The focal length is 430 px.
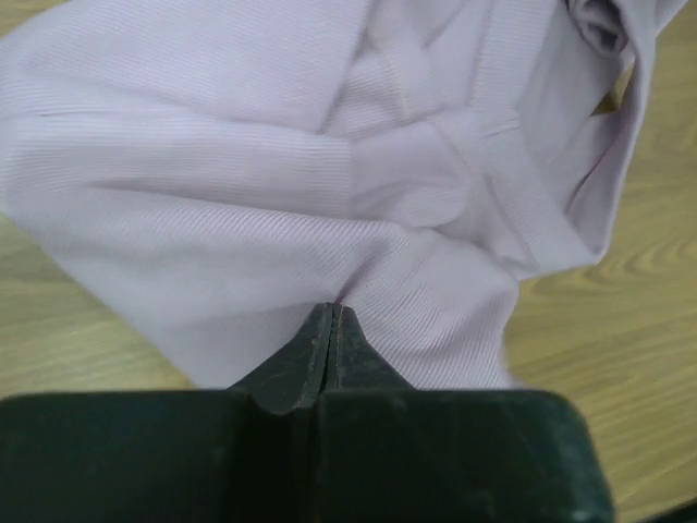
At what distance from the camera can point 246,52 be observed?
0.561 ft

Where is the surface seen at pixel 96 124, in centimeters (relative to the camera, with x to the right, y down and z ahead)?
(-9.3, -5.2, 15.4)

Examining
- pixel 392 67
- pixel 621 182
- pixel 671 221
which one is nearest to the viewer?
pixel 392 67

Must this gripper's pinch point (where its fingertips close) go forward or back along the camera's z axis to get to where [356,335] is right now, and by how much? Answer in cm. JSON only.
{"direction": "back", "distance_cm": 3.9}

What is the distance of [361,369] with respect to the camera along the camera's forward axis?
0.09 meters

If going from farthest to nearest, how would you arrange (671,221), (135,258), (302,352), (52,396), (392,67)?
(671,221)
(392,67)
(135,258)
(302,352)
(52,396)

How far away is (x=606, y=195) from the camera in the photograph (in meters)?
0.22

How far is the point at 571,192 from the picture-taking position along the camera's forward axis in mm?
230

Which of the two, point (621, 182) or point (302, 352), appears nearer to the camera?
point (302, 352)

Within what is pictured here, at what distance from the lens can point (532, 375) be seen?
25.1 centimetres

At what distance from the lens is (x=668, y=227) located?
0.855ft

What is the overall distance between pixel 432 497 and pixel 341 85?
0.596 ft

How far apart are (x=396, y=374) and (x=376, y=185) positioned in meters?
0.12

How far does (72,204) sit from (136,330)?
6.3cm

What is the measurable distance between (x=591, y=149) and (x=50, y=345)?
282mm

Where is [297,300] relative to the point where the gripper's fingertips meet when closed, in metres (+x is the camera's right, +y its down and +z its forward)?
(-0.016, -0.003, 0.024)

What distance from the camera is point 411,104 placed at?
0.637 ft

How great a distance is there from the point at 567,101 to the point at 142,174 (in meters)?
0.21

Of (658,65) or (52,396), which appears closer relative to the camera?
(52,396)

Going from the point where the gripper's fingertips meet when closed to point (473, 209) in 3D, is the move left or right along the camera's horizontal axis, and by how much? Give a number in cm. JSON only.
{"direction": "right", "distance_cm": 6.6}

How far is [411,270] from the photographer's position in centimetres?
18.1

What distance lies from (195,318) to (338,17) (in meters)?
0.14

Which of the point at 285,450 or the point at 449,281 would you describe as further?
the point at 449,281

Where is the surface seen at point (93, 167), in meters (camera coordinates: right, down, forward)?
(-0.096, -0.037, 0.156)

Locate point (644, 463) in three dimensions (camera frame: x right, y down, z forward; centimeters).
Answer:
(20.0, 13.4, 28.8)

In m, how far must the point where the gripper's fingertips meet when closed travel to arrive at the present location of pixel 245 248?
0.04

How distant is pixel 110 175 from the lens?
159 millimetres
